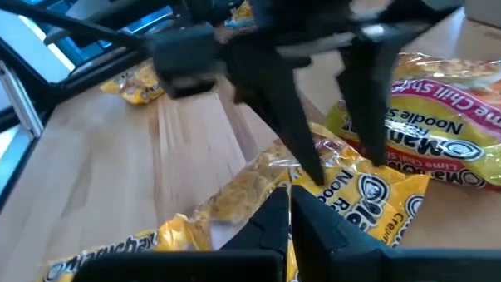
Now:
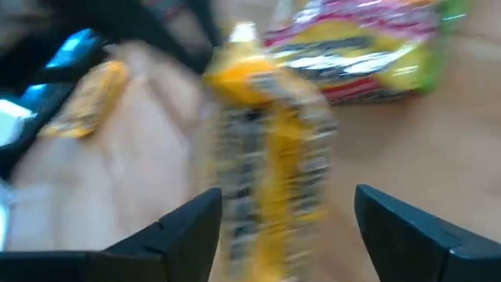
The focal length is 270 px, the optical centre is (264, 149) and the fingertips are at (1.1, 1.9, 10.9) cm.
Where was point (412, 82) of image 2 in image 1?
[497, 178]
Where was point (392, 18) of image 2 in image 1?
[486, 117]
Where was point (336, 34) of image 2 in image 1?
[428, 111]
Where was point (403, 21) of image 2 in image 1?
[496, 122]
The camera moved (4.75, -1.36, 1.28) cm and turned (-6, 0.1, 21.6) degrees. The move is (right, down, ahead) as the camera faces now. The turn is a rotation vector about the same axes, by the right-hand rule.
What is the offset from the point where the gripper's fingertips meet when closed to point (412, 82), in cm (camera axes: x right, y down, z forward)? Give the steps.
In image 1: (497, 178)
Lens distortion: small
With the camera's turn undone = (497, 178) rotated by (6, -0.1, -21.6) degrees = (488, 62)
Disparity in x = 488 - 412 = 76 px
Pixels from centre = 488 - 264 = 224 px
Depth = (focal length * move right - pixels from centre * move ahead) / disparity = (270 * 4.75 - 224 * 1.28) / 76 = (1282.5 - 286.72) / 76 = 995.78 / 76 = 13.1 cm
Right of the camera = (x - centre x) * depth / focal length = (412 - 264) * 13.1 / 270 = 7.2 cm
Down from the camera = (y - centre y) * depth / focal length = (82 - 149) * 13.1 / 270 = -3.3 cm
From the fingertips = (right, down, depth) - fingertips = (7.2, -3.3, 13.1) - (1.1, 1.9, 10.9) = (6.1, -5.2, 2.2) cm
Would closing now pinch that exact spot? no
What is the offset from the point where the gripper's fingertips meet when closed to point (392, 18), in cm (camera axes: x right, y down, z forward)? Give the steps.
In image 1: (486, 117)
Lens distortion: small
With the camera's turn undone = (486, 117) rotated by (6, -0.1, -21.6) degrees = (459, 6)
Disparity in x = 459 - 392 = 67 px
Pixels from centre = 459 - 264 = 195 px
Depth = (focal length * move right - pixels from centre * move ahead) / disparity = (270 * 4.75 - 195 * 1.28) / 67 = (1282.5 - 249.6) / 67 = 1032.9 / 67 = 15.4 cm
Right of the camera = (x - centre x) * depth / focal length = (392 - 264) * 15.4 / 270 = 7.3 cm
Down from the camera = (y - centre y) * depth / focal length = (18 - 149) * 15.4 / 270 = -7.5 cm
From the fingertips = (right, down, depth) - fingertips = (7.3, -7.5, 15.4) - (1.1, 1.9, 10.9) = (6.2, -9.4, 4.5) cm
Would closing now pinch that exact spot? no
